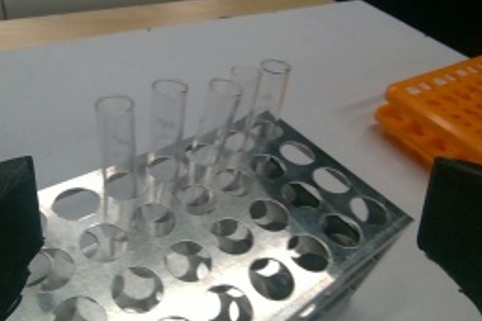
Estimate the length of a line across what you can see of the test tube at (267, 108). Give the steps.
Physical size ≈ 4.2 cm
Endpoints: (263, 136), (276, 59)
Size in the image = sqrt((276 - 263)^2 + (136 - 59)^2) = 78 px
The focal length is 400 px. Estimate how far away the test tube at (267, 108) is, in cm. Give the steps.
Distance = focal length * physical size / size in the image = 400 * 4.2 / 78 = 21.5 cm
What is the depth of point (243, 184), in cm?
19.4
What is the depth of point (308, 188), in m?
0.198
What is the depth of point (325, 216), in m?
0.187
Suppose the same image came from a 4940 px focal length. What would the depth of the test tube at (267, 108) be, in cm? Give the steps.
Distance = focal length * physical size / size in the image = 4940 * 4.2 / 78 = 266.0 cm
